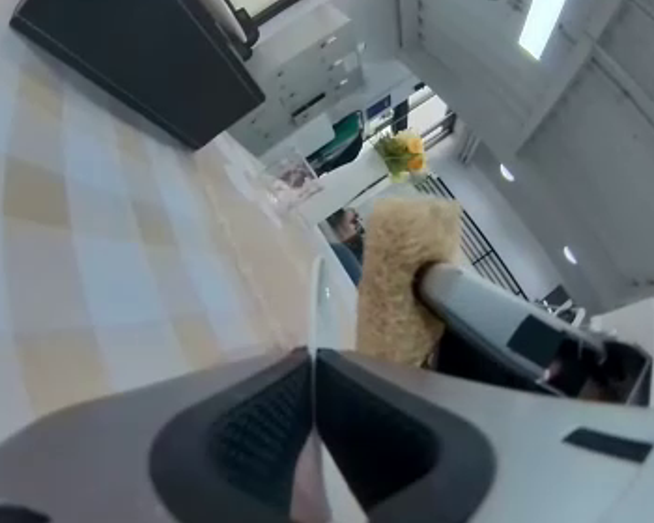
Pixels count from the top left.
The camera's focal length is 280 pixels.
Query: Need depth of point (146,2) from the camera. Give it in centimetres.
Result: 11.0 cm
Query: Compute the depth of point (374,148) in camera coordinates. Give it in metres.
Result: 0.612 m
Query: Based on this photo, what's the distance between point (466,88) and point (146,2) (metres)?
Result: 3.534 m
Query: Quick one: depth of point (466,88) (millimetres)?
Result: 2643 mm
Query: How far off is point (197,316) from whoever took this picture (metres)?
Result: 0.146 m
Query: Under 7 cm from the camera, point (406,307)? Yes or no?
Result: No
